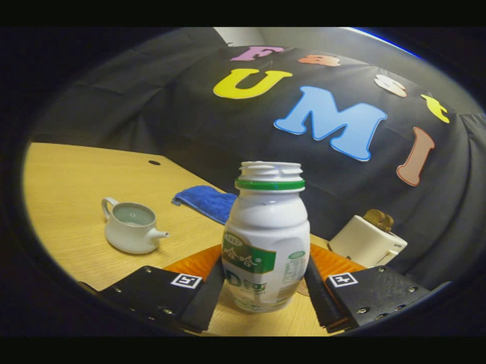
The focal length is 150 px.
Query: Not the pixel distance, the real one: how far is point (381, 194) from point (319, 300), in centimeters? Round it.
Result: 58 cm.
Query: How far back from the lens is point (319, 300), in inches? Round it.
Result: 2 in.
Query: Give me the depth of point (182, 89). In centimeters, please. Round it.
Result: 51 cm.
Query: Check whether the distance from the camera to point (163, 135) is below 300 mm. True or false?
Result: False.
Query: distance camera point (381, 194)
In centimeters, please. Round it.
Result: 38 cm.
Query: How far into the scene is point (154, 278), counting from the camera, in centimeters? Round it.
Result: 6 cm.
